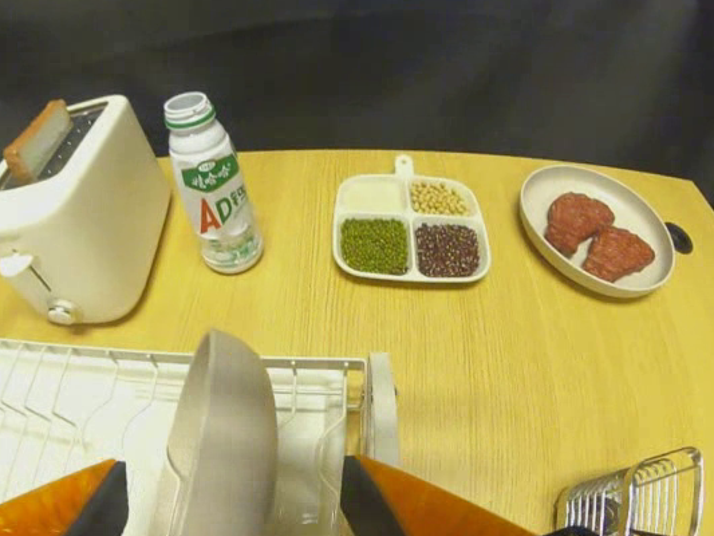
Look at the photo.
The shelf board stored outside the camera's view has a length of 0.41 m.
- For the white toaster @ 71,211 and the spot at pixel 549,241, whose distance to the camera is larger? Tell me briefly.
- The spot at pixel 549,241 is farther.
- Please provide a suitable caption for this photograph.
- A robot gripper reaches over a wooden table set with kitchen items and food.
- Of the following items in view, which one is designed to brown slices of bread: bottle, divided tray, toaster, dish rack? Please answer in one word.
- Toaster
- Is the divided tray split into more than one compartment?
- Yes, it is.
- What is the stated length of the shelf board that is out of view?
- The stated length of the shelf board is 0.41 m.
